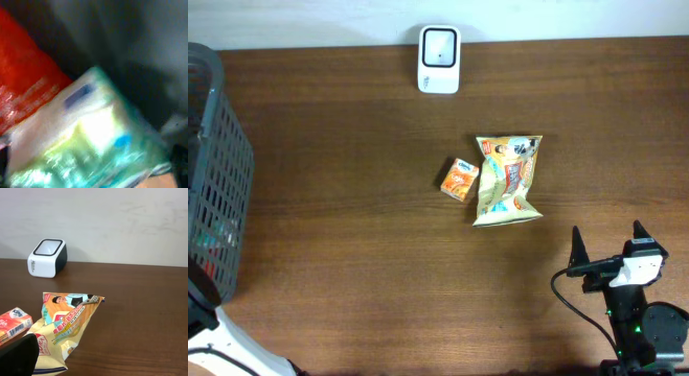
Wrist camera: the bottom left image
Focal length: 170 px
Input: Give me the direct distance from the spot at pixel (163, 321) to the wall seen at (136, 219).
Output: 0.362 metres
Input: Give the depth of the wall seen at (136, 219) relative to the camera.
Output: 0.556 metres
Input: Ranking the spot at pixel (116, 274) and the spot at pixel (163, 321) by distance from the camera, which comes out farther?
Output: The spot at pixel (116, 274)
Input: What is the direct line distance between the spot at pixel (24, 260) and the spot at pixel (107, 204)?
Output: 0.385 metres
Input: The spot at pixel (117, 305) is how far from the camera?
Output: 0.416 metres
